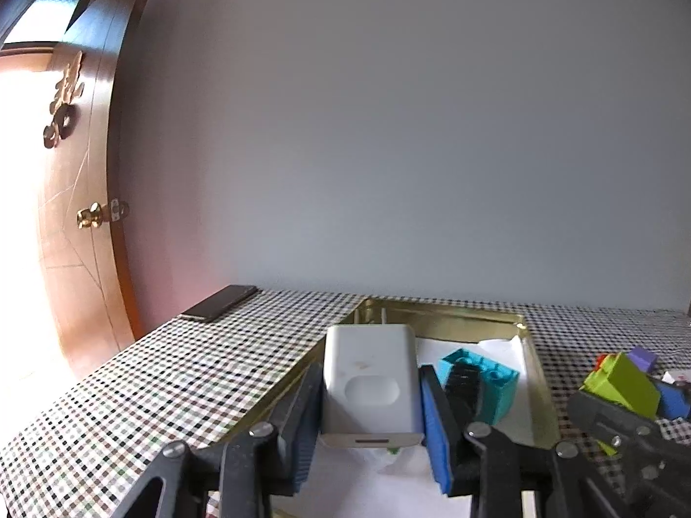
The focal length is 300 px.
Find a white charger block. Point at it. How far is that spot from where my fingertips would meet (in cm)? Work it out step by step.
Where the fingertips would meet: at (369, 374), depth ≈ 13.1 cm
White charger block: at (372, 406), depth ≈ 9.9 cm
Ahead = object depth − fingertip depth = 9.9 − 13.1 = -3.2 cm
Right of the fingertips ≈ 0.1 cm
Down from the fingertips ≈ 0.3 cm
Distance = √(ahead² + right² + down²) = √((-3.2)² + 0.1² + 0.3²) = 3.2 cm
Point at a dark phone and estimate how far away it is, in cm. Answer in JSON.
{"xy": [220, 302], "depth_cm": 47.3}
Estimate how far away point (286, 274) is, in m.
0.572
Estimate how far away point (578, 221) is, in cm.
42.2
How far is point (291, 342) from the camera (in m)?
0.360
